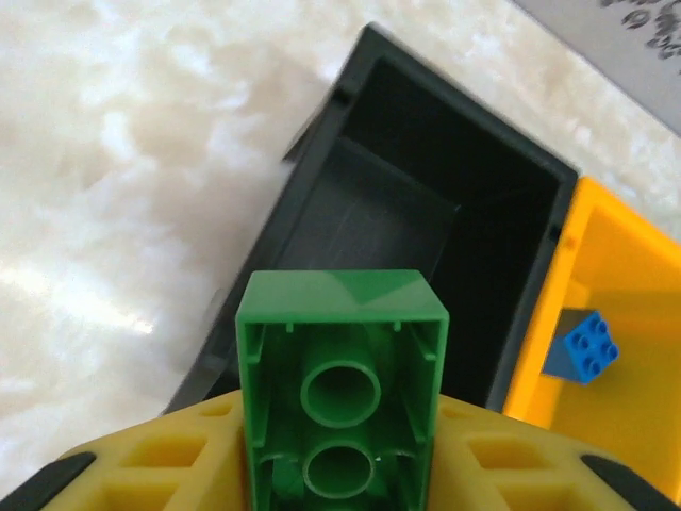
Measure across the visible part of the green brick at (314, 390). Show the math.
Physical size ≈ 3.2 cm
Endpoints: (242, 390), (438, 390)
Apparent size = 438 - 242 = 196 px
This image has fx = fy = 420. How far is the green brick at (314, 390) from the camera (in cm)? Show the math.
Depth = focal length · physical size / apparent size = 420 · 3.2 / 196 = 6.9 cm
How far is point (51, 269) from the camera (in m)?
0.190
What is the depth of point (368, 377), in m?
0.073
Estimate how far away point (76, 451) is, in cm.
6.5
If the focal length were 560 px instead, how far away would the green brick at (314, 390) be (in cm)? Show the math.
Depth = focal length · physical size / apparent size = 560 · 3.2 / 196 = 9.1 cm
